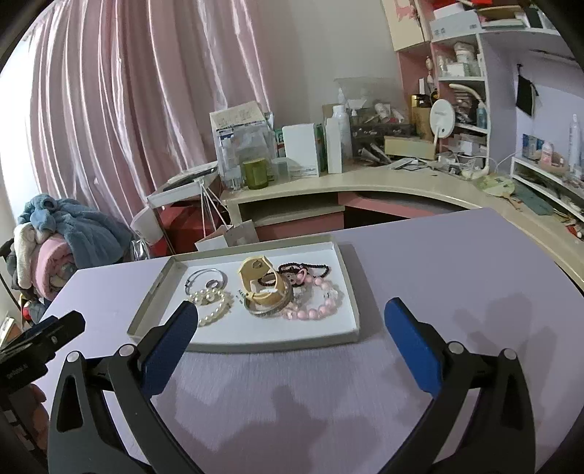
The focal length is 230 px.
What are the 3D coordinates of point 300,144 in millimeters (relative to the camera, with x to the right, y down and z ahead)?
(30, -308, 706)

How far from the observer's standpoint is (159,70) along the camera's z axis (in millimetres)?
644

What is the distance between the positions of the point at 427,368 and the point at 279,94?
1076 millimetres

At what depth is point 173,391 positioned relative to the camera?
0.181 metres

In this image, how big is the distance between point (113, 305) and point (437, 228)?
63.5 cm

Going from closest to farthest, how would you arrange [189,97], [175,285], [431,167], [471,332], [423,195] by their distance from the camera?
[471,332] < [175,285] < [423,195] < [431,167] < [189,97]

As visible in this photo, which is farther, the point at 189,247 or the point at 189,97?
the point at 189,97

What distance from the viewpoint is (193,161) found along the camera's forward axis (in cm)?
91.4

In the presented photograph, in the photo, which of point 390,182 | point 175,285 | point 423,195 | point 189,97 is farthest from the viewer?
point 189,97

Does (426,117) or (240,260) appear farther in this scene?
(426,117)

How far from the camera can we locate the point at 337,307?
10.33 inches

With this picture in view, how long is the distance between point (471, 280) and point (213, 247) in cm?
64.6

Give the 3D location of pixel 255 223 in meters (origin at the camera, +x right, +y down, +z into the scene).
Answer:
(-0.119, -0.044, 0.734)

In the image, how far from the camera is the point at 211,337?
246 mm

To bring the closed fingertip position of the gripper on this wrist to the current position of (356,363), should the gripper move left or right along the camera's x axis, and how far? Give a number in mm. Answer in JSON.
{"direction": "right", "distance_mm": 65}

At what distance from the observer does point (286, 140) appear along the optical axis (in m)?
0.706

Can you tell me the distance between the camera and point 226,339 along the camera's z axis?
0.243m

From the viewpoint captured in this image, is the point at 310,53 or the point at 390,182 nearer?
the point at 390,182

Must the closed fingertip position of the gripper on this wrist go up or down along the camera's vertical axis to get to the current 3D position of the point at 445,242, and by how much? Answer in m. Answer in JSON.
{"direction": "up", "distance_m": 0.027}

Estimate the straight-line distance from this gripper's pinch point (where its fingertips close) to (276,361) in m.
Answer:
0.127

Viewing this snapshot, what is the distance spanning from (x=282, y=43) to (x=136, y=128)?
77.6cm

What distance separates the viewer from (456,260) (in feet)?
0.935

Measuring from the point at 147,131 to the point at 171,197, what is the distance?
0.510 m

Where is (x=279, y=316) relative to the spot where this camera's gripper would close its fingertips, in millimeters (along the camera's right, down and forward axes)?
(-16, 61, 135)

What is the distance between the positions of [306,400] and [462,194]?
649 millimetres

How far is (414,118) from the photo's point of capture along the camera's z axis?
2.777 ft

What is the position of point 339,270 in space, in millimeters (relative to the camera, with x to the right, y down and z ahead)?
(69, 48, 317)
